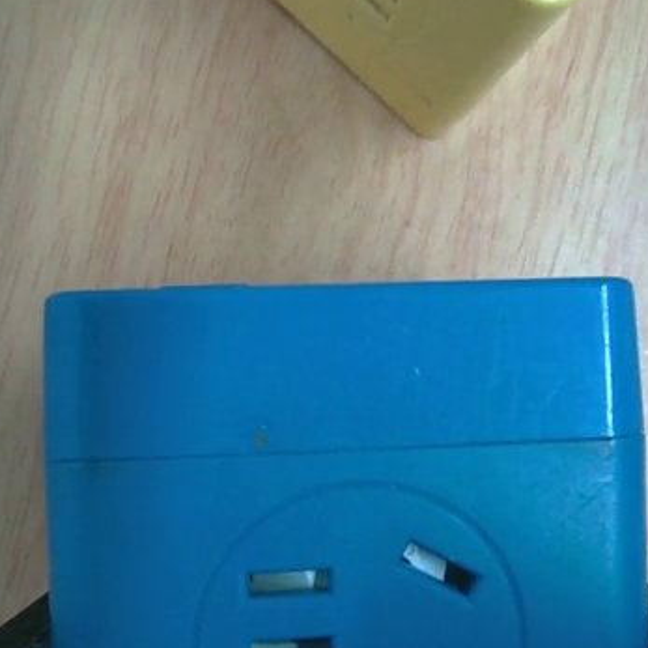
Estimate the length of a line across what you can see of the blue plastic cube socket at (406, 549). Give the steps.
True size ≈ 5.8 cm
Endpoints: (49, 557), (645, 545)
Size in the image = √((645 − 49)² + (557 − 545)²) = 596 px
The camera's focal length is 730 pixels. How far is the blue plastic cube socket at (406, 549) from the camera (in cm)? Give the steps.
Distance = focal length × true size ÷ size in the image = 730 × 5.8 ÷ 596 = 7.1 cm
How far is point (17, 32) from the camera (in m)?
0.137
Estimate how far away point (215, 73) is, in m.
0.140
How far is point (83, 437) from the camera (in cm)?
7.0
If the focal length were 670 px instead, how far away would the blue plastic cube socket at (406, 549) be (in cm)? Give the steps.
Distance = focal length × true size ÷ size in the image = 670 × 5.8 ÷ 596 = 6.5 cm
